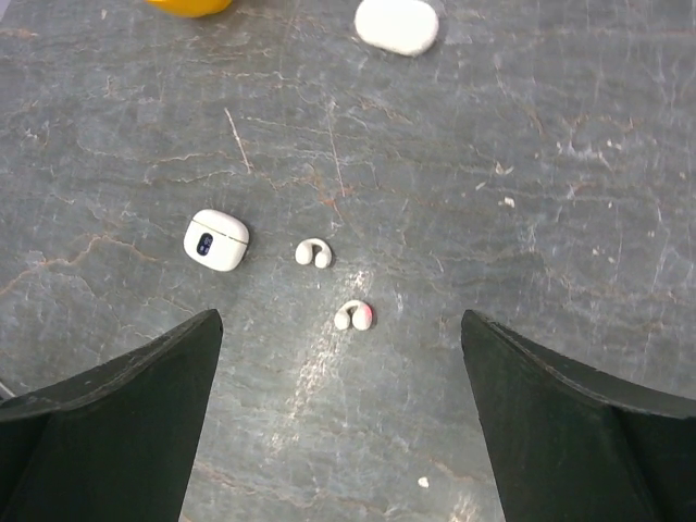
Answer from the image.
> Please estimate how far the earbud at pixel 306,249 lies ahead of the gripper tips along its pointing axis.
around 13.8 cm
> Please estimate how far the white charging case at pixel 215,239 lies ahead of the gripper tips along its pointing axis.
around 15.2 cm
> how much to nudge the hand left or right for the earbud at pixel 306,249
left: 2.8 cm
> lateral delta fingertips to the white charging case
left: 10.0 cm
